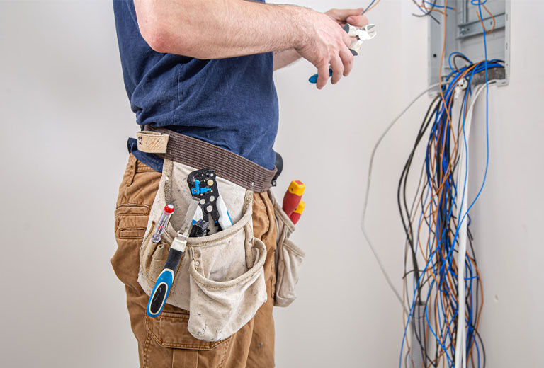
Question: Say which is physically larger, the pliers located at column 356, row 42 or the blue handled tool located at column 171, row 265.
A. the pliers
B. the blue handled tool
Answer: B

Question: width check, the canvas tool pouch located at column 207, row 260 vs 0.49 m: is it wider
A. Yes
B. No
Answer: B

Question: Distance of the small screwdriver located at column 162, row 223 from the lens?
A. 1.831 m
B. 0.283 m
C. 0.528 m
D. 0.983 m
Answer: D

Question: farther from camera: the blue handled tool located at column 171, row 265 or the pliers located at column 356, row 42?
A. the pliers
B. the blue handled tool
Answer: A

